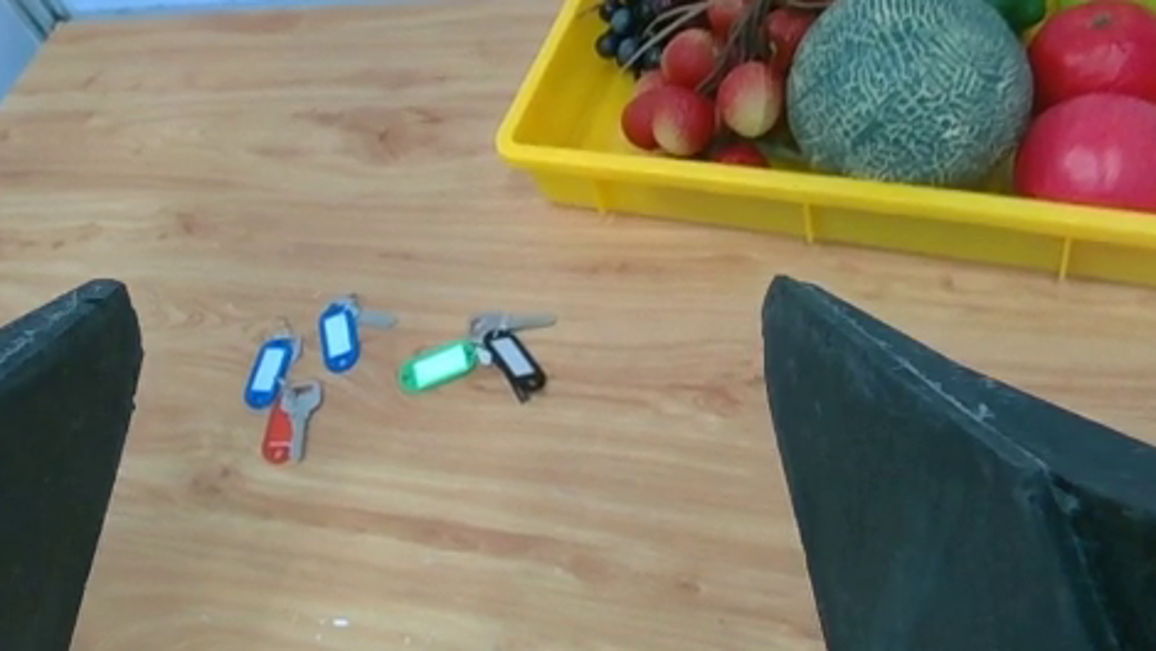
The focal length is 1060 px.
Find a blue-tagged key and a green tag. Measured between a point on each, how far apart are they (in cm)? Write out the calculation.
Blue-tagged key: pixel (279, 348), depth ~ 66.6 cm
Green tag: pixel (447, 361), depth ~ 61.9 cm
Difference across the image ~ 10.5 cm
Depth difference = 66.6 - 61.9 = 4.7 cm
Total distance = sqrt(difference across the image**2 + depth difference**2) = sqrt(10.5**2 + 4.7**2) = 11.5 cm
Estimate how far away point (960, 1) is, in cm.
52.7
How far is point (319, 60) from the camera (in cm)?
86.5
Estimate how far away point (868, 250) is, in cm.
58.2
